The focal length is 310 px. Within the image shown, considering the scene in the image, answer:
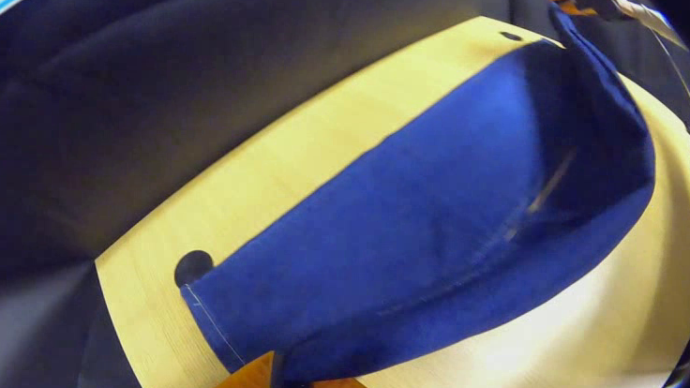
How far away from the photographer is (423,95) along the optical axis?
44.3 cm

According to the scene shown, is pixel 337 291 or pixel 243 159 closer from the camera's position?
pixel 337 291

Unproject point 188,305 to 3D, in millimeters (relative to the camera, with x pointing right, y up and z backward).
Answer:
(-165, -137, -270)

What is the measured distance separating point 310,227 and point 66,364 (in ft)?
1.372

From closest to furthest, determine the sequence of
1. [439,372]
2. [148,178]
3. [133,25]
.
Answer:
[133,25]
[439,372]
[148,178]

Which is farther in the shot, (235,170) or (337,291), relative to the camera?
(235,170)

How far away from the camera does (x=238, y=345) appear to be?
0.799 ft

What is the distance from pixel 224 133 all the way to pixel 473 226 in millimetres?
307

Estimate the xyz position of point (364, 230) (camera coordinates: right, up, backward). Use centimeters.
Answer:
(2.0, -4.2, -30.8)

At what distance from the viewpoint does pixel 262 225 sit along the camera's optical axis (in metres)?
0.330

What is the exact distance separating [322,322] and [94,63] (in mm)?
316

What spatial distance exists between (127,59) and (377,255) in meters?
0.298

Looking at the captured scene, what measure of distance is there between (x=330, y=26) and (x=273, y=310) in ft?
1.197

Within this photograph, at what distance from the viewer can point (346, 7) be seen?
298 millimetres

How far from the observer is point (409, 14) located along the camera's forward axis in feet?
1.316

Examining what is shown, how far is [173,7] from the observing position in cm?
16.0

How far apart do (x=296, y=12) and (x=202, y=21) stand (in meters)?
0.106

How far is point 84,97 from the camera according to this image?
15.3 centimetres

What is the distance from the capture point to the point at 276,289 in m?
0.278

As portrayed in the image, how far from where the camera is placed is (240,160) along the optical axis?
1.244 ft

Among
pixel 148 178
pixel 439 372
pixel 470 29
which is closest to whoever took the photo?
pixel 439 372

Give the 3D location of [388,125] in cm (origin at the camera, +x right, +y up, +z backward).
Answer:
(6.3, 10.9, -40.8)

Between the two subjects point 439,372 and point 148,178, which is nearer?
point 439,372
